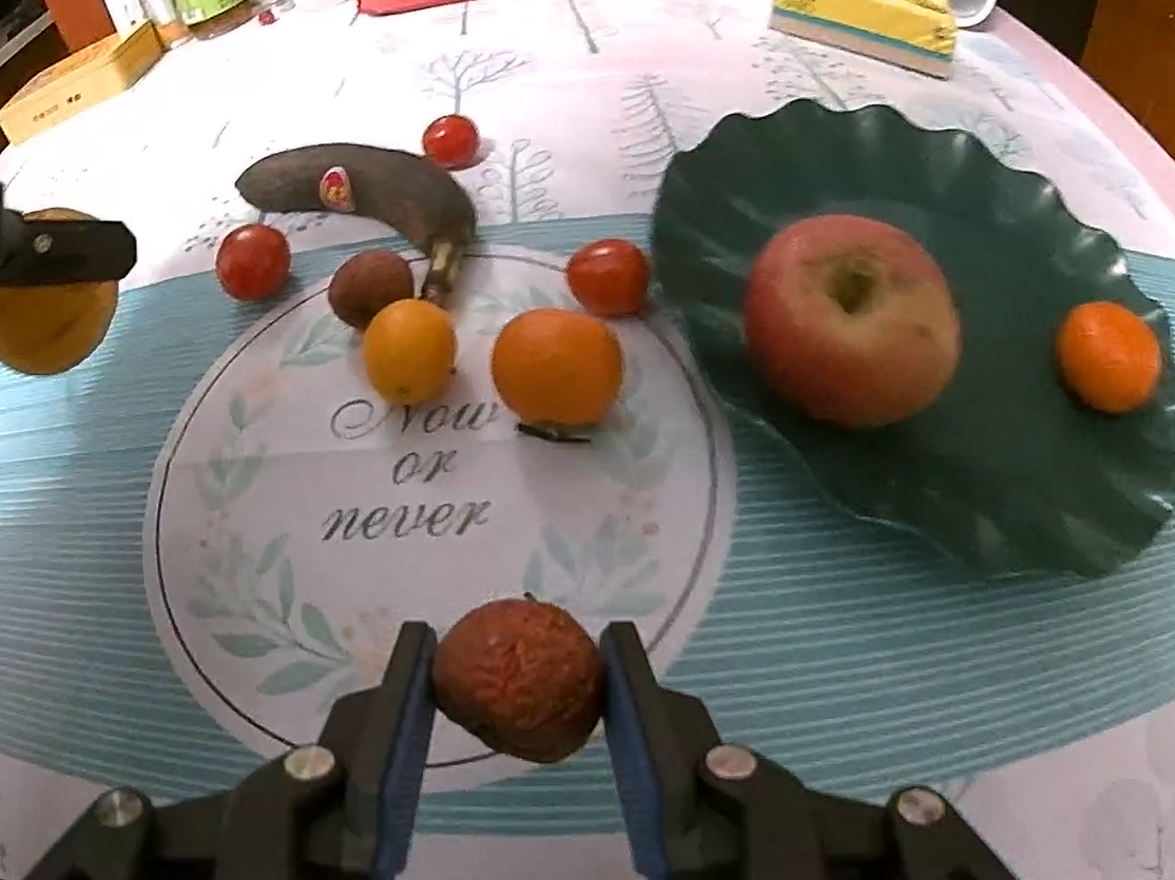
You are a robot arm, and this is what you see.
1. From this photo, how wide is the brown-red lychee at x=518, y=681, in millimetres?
30 millimetres
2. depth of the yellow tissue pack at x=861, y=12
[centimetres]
30.9 centimetres
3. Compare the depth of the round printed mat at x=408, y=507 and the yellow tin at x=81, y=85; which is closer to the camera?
the round printed mat
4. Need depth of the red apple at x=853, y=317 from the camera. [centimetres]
14.9 centimetres
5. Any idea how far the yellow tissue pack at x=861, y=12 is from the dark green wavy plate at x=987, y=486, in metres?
0.360 metres
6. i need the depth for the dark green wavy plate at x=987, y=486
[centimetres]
16.6 centimetres
